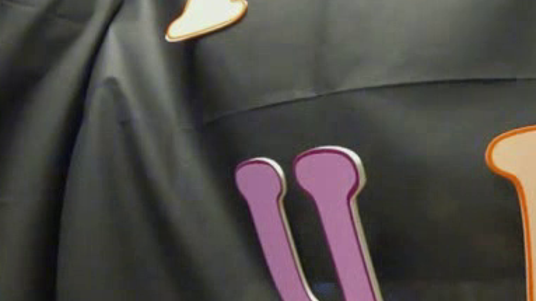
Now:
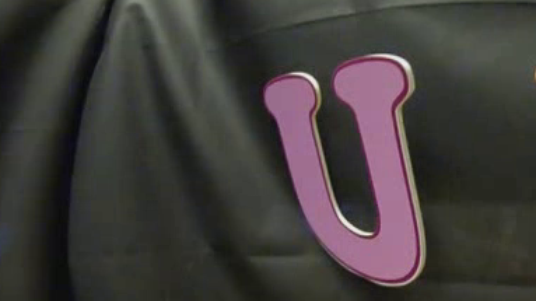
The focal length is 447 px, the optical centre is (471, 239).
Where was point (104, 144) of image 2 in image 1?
[88, 219]
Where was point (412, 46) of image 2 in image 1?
[370, 129]
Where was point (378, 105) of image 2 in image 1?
[335, 195]
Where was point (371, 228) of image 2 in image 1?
out of view
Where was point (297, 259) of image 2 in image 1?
out of view
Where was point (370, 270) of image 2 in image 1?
out of view
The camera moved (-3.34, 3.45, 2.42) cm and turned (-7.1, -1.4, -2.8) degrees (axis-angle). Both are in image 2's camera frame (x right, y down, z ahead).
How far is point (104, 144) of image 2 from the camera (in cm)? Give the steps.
In image 1: (88, 219)
Lens distortion: too large to triangulate
Estimated depth ≈ 50.2 cm
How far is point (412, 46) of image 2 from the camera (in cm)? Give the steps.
In image 1: (370, 129)
Lens distortion: too large to triangulate
Estimated depth ≈ 46.3 cm
